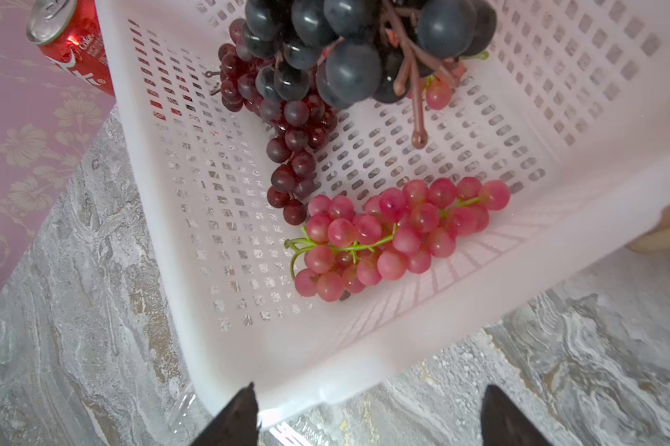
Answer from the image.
<question>Placing a thin print of this photo face down on a lightbox and looking down through the paper, which side would the red can at (64, 30) appear on: left or right?</question>
<answer>Right</answer>
<question>If this image were split down the middle into two tiles, which tile would hold the part of the white perforated basket at (620, 96), left or right?</question>
<answer>Right</answer>
<question>If an object sitting exactly at the photo's centre swapped places with the red can at (64, 30), which way would that object move, left or right?</question>
<answer>Left</answer>
